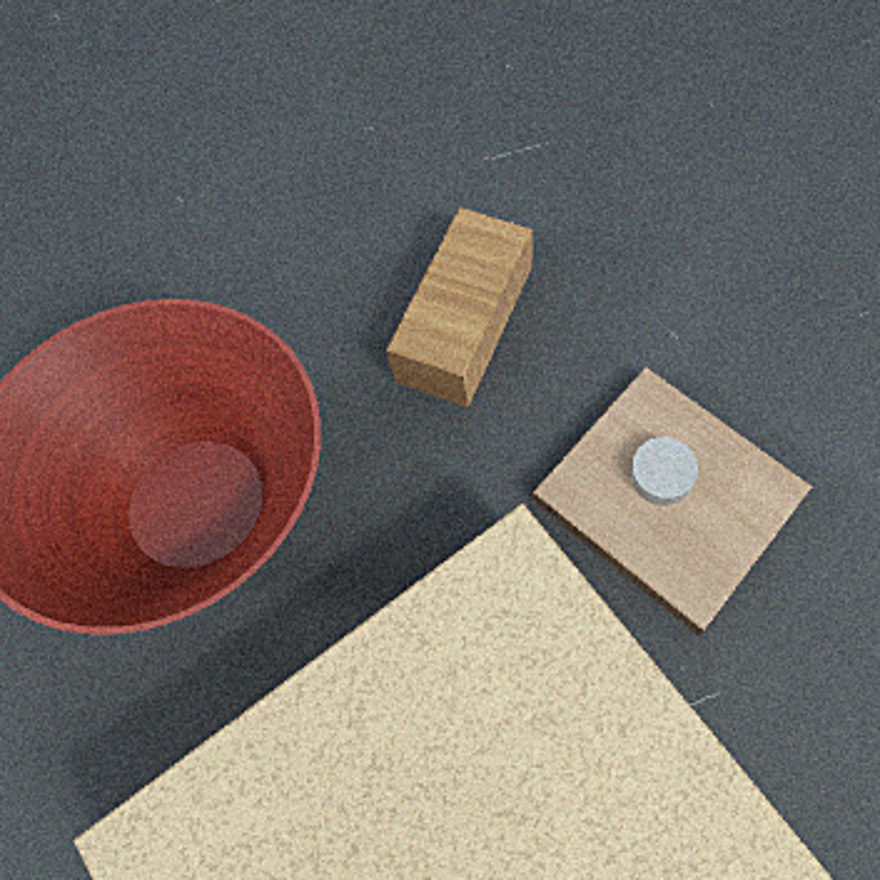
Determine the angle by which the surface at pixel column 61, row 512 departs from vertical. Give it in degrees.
32°
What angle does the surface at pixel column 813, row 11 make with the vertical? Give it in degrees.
90°
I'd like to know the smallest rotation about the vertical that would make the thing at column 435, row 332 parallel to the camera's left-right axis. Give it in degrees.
67°
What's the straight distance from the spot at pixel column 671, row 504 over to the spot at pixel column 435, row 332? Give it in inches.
3.7 inches
